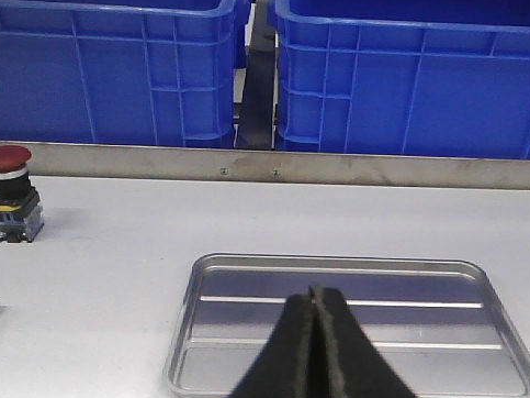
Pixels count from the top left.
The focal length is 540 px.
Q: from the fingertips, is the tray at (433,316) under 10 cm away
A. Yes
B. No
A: B
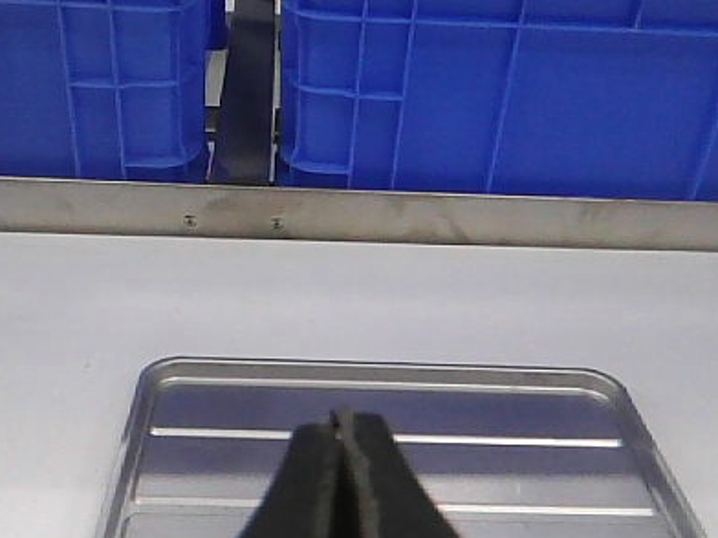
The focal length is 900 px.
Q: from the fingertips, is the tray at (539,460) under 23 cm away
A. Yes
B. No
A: B
